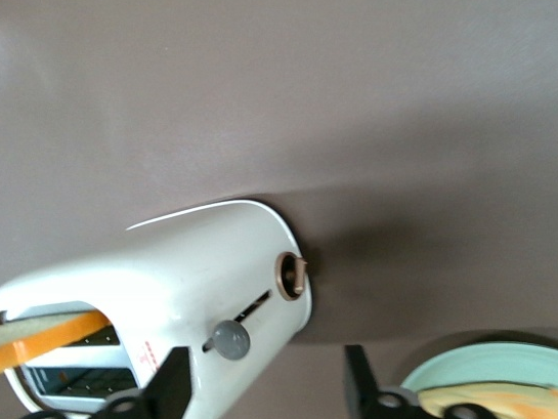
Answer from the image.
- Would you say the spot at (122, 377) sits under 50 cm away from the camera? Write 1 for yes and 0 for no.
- 1
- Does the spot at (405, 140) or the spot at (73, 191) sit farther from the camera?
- The spot at (73, 191) lies farther out.
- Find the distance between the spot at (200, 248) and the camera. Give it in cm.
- Approximately 26.5 cm.
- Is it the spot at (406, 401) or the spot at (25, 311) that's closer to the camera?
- The spot at (406, 401), I think.
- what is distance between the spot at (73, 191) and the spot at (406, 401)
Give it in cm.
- 48.3 cm or so.
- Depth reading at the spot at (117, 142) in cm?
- Roughly 43.1 cm from the viewpoint.
